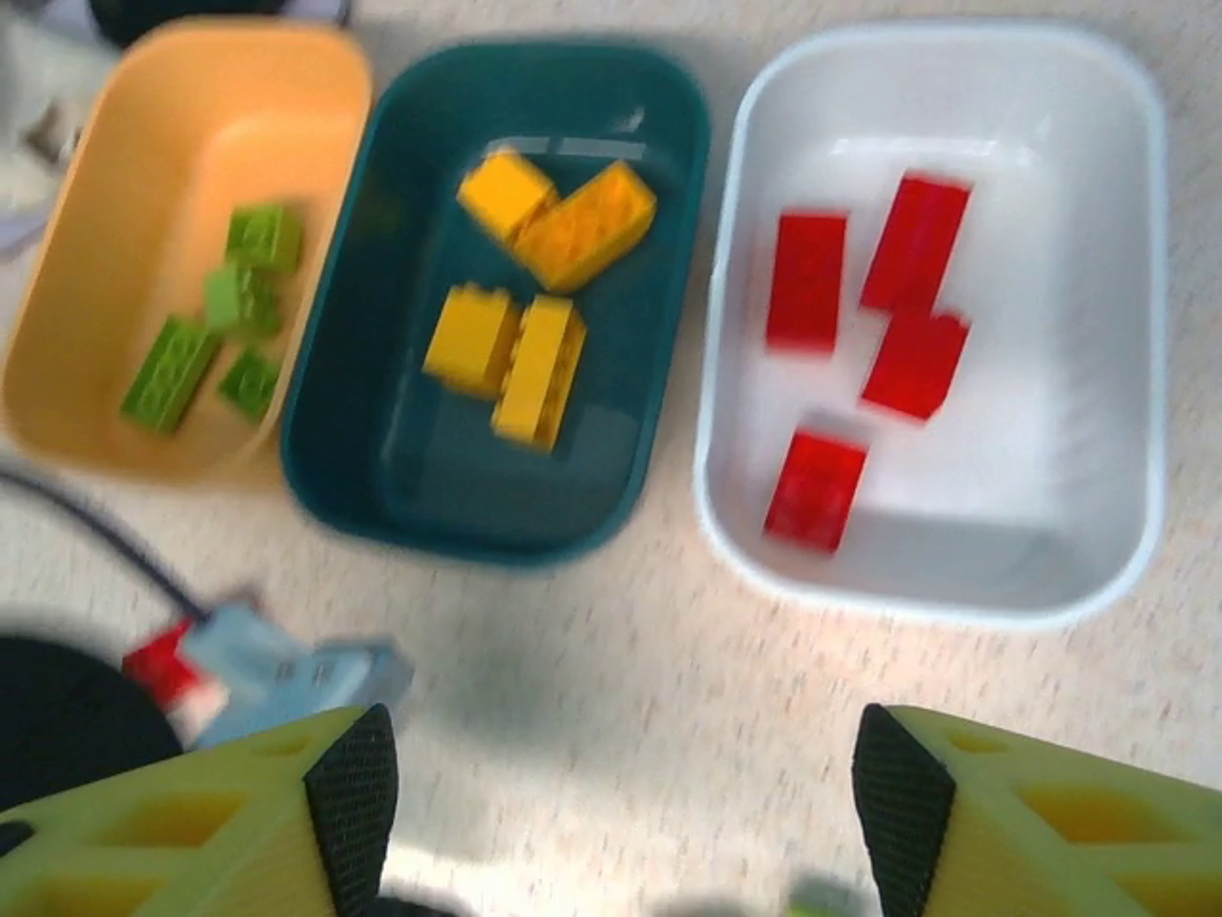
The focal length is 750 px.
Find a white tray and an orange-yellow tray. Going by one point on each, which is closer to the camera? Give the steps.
White tray: pixel (1144, 287), depth ≈ 27.3 cm
Orange-yellow tray: pixel (287, 115), depth ≈ 43.5 cm
Comparison: 27.3 < 43.5
Closer: white tray
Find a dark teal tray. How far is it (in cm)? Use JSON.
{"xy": [312, 446], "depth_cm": 33.5}
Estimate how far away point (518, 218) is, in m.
0.363
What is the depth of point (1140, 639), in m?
0.303
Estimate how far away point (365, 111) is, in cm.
35.5
